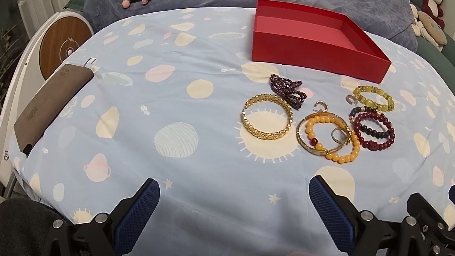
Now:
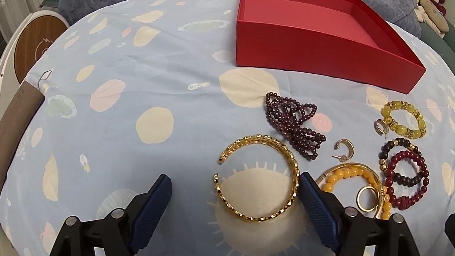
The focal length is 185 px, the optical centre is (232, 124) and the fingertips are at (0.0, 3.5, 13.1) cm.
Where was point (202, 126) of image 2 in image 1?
[232, 90]
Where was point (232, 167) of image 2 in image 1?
[250, 110]
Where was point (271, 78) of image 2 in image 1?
[274, 68]
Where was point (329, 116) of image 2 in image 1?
[311, 89]
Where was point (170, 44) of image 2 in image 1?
[204, 45]
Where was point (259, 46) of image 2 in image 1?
[267, 48]
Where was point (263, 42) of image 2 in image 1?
[269, 45]
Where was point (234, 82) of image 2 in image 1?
[250, 69]
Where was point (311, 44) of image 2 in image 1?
[305, 48]
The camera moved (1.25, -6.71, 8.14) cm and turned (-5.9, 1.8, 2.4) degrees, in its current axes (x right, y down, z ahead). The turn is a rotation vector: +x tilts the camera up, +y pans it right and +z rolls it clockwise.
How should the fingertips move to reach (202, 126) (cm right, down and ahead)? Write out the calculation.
In image 1: (232, 90)
Lens distortion: small
Corrected for the turn = (232, 90) rotated by (5.9, -1.8, -2.4) degrees = (224, 70)
Disparity in y = 70 - 126 = -56 px
Pixels from centre = 70 - 124 = -54 px
Depth = (focal length * move down - pixels from centre * move ahead) / disparity = (185 * (-6.71) - (-54) * 8.14) / (-56) = (-1241.35 - (-439.56)) / (-56) = -801.79 / (-56) = 14.3 cm
Right of the camera = (x - centre x) * depth / focal length = (202 - 232) * 14.3 / 185 = -2.3 cm
Down from the camera = (y - centre y) * depth / focal length = (126 - 124) * 14.3 / 185 = 0.2 cm
Offset = (right, down, depth) - fingertips = (-2.3, 0.2, 14.3) - (0.0, 3.5, 13.1) = (-2.3, -3.3, 1.2) cm
Would the fingertips close on that exact spot? no
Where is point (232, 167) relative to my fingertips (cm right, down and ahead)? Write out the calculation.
In image 1: (250, 110)
Lens distortion: small
Corrected for the turn = (250, 110) rotated by (5.9, -1.8, -2.4) degrees = (243, 90)
Disparity in y = 90 - 167 = -77 px
Pixels from centre = 90 - 124 = -34 px
Depth = (focal length * move down - pixels from centre * move ahead) / disparity = (185 * (-6.71) - (-34) * 8.14) / (-77) = (-1241.35 - (-276.76)) / (-77) = -964.59 / (-77) = 12.5 cm
Right of the camera = (x - centre x) * depth / focal length = (232 - 232) * 12.5 / 185 = 0.0 cm
Down from the camera = (y - centre y) * depth / focal length = (167 - 124) * 12.5 / 185 = 2.9 cm
Offset = (right, down, depth) - fingertips = (0.0, 2.9, 12.5) - (0.0, 3.5, 13.1) = (0.0, -0.6, -0.6) cm
Would the fingertips close on that exact spot? yes
